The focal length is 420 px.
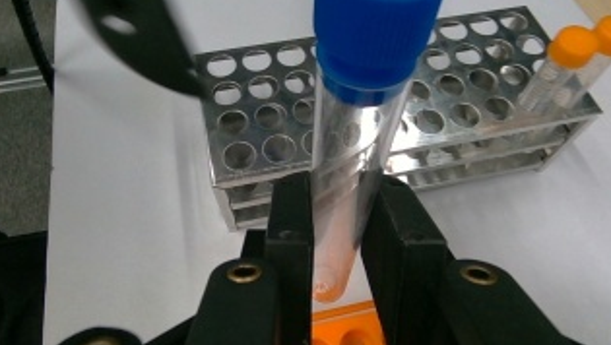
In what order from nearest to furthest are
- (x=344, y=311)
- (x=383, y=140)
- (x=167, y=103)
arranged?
(x=383, y=140)
(x=344, y=311)
(x=167, y=103)

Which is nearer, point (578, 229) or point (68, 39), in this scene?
point (578, 229)

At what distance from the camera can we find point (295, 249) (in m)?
0.073

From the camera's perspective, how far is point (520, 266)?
29.1cm

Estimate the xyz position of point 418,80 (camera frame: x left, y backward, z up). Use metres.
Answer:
(-0.072, -0.274, 0.060)

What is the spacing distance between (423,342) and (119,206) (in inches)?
10.85

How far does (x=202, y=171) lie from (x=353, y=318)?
0.533 feet

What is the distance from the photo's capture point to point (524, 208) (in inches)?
12.32

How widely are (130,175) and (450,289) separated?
0.971 feet

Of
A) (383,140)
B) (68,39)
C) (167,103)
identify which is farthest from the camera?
(68,39)

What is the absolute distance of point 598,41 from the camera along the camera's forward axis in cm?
22.5

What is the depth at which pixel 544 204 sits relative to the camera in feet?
1.034

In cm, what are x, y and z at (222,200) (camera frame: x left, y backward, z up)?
(5.1, -25.4, -1.7)

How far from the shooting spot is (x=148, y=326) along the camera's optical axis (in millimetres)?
265

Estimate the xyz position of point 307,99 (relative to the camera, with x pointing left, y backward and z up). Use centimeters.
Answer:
(-0.1, -26.4, 4.5)

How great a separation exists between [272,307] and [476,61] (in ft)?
0.903

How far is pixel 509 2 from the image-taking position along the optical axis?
42.6 centimetres

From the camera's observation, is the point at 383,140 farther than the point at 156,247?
No

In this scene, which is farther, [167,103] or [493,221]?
[167,103]

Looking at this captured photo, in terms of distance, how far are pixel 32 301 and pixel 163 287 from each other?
0.623ft

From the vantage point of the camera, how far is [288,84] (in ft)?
0.898

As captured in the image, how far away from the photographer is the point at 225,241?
29.4 centimetres

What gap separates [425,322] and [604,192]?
318 millimetres
